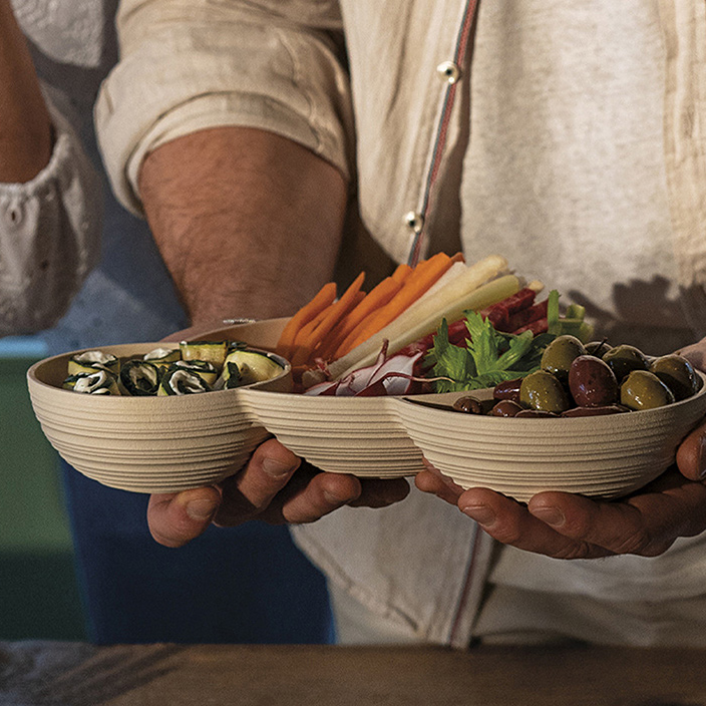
From the image, the width of the carrot stick @ (399,299) is estimated at 0.9 centimetres.
